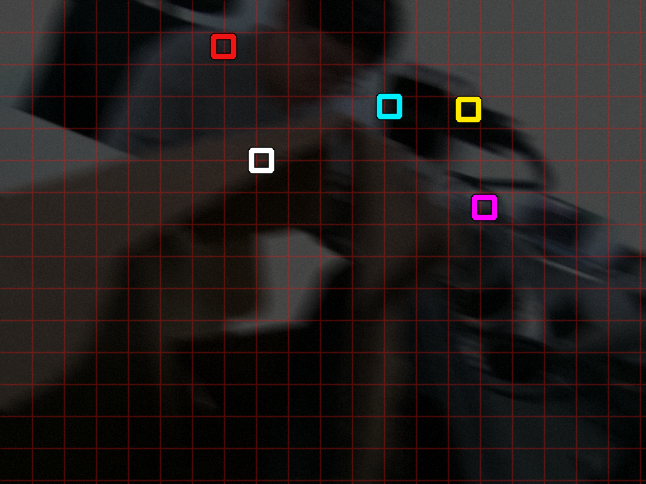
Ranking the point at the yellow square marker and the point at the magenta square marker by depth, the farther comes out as the point at the magenta square marker.
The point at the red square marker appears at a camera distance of 30.1 in.
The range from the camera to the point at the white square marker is 2.4 in.
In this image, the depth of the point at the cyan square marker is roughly 8.7 in.
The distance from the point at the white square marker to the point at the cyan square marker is 7.0 in.
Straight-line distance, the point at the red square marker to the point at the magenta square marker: 26.0 in.
